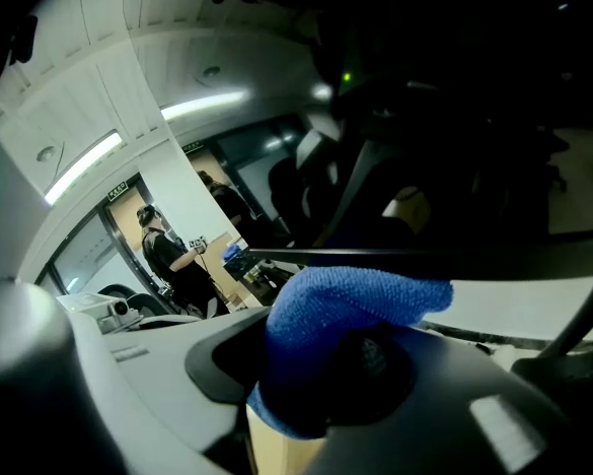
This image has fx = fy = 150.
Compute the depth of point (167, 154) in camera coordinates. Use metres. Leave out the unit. 1.728
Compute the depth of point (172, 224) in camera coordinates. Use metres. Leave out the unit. 1.895
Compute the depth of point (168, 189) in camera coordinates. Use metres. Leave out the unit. 1.804
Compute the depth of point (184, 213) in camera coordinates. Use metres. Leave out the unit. 1.962
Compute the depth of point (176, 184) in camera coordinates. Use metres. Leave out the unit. 1.854
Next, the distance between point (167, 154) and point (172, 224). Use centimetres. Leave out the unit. 104.2
